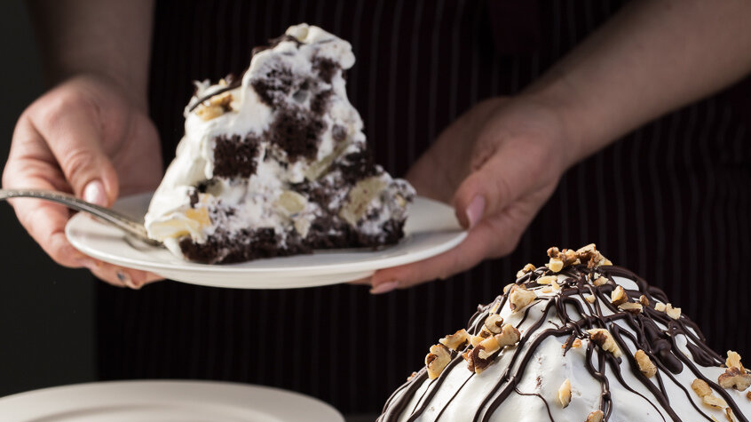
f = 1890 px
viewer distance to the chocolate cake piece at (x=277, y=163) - 1.2 m
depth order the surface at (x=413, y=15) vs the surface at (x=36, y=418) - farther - the surface at (x=413, y=15)
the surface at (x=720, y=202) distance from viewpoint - 1.4 m
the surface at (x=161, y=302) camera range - 1.5 m
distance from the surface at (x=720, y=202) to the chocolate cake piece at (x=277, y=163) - 0.4 m
